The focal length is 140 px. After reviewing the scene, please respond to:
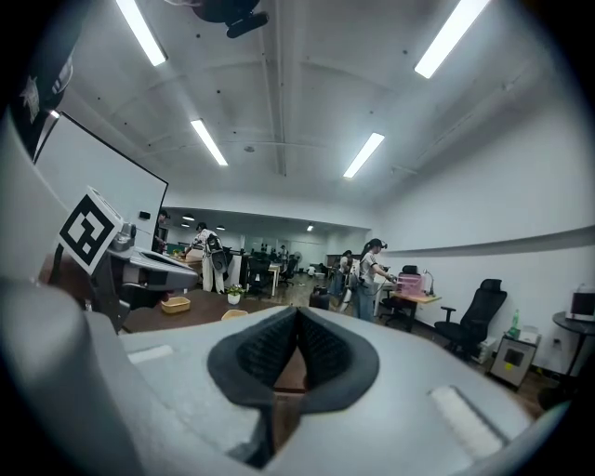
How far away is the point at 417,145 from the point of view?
5.903 ft

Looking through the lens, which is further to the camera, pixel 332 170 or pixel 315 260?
pixel 315 260

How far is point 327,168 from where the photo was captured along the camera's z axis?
10.922ft

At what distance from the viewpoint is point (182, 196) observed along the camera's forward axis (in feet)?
11.375

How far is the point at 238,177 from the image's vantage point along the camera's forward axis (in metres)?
3.649

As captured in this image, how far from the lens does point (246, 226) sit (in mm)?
5273

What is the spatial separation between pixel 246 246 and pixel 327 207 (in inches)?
132.64

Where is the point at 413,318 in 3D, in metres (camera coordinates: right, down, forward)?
(1.650, 1.154, 1.548)

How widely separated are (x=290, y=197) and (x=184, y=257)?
120.18 inches

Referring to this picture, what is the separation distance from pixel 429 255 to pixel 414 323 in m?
1.344

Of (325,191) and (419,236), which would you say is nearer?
(419,236)

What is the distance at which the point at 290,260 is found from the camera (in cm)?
493.2

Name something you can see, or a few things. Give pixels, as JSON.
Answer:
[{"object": "container", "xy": [176, 304]}]

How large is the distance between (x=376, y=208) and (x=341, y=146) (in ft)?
6.850

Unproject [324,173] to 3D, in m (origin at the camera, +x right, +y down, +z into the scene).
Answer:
(0.676, -1.786, 3.557)

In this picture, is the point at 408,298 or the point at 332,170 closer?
the point at 408,298

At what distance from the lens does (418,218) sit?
2258mm

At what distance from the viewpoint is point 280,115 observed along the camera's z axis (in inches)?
73.94
